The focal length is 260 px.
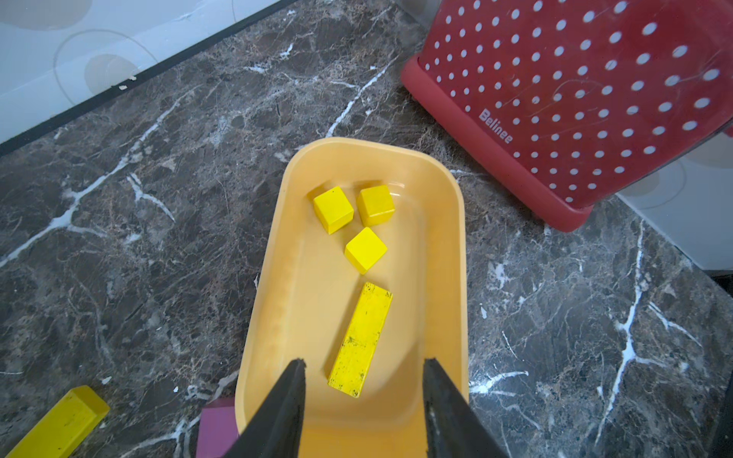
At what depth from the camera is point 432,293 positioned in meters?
0.256

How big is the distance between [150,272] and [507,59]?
387 mm

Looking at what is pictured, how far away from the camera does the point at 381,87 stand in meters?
0.349

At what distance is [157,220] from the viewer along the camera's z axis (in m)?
0.260

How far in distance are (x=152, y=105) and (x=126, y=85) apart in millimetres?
62

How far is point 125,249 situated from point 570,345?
0.466 metres

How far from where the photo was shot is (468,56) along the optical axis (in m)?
0.264

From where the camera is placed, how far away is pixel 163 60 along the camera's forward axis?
338mm

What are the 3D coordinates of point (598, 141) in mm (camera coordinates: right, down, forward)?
(208, -72, 227)

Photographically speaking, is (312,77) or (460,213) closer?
(460,213)

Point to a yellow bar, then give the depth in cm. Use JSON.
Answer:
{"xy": [359, 338], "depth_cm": 23.4}

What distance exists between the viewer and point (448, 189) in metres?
0.245

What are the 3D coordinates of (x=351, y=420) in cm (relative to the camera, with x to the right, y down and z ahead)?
(-1.0, 15.8, 22.6)

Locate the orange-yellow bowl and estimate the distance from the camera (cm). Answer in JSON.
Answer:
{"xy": [439, 277], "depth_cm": 24.9}

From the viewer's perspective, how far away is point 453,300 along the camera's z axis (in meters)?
0.219

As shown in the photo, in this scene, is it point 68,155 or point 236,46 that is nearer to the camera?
point 68,155

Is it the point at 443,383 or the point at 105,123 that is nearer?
the point at 443,383

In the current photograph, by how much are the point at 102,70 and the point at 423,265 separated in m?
0.432

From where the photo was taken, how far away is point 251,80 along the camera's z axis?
12.79 inches
